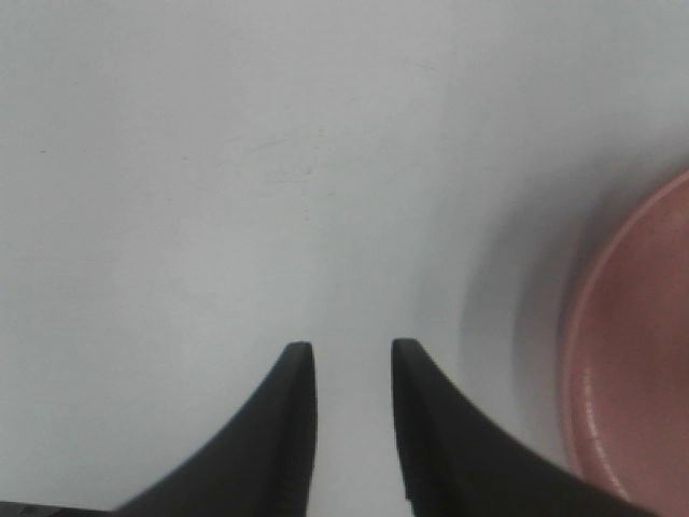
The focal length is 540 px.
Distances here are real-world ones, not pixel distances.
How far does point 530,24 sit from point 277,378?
220mm

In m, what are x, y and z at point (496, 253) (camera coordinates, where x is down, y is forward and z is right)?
(0.007, 0.252, 0.071)

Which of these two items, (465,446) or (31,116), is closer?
(465,446)

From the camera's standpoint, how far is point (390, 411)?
3.73 inches

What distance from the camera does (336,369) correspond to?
0.826 ft

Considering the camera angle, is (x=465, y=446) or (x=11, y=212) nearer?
(x=465, y=446)

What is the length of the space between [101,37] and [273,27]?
0.265 ft

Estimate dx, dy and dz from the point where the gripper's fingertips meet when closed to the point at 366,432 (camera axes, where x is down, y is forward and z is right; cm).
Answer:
(5.8, 13.0, 1.0)

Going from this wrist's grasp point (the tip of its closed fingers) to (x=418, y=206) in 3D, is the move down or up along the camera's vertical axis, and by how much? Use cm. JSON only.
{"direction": "up", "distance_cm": 4.7}

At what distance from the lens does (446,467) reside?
73 millimetres

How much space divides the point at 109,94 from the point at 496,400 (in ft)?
0.75

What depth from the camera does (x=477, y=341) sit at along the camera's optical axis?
0.25 meters

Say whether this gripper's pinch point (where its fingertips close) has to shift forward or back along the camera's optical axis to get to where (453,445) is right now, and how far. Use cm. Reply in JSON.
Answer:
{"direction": "back", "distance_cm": 4.2}

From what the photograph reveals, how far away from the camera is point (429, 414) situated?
8.7cm

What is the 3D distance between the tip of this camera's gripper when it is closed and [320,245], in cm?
13.6

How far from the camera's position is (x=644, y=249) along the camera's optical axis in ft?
0.79

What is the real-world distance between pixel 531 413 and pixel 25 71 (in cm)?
28.4

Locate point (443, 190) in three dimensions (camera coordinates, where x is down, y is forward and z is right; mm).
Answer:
(-23, 252, 46)

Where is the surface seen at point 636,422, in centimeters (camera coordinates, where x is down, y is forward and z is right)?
(8.2, 24.4, 13.1)

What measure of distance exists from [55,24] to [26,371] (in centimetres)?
16.3

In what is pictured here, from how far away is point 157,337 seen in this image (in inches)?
10.00

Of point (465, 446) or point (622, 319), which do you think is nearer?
point (465, 446)

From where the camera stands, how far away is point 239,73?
0.25 metres

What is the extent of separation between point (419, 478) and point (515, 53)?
225 mm

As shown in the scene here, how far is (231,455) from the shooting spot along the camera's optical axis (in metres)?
0.07
